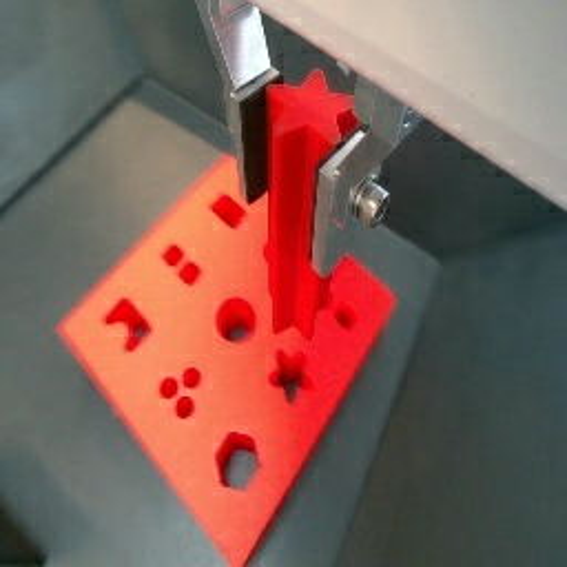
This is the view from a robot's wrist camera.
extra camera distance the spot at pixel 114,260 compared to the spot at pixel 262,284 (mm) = 66
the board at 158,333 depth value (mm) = 322
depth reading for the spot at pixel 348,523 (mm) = 308
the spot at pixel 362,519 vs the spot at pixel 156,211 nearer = spot at pixel 362,519
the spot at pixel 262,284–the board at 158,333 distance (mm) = 105
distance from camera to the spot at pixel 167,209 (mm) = 444
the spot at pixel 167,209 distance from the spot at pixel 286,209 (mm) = 341
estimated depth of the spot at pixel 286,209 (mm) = 140
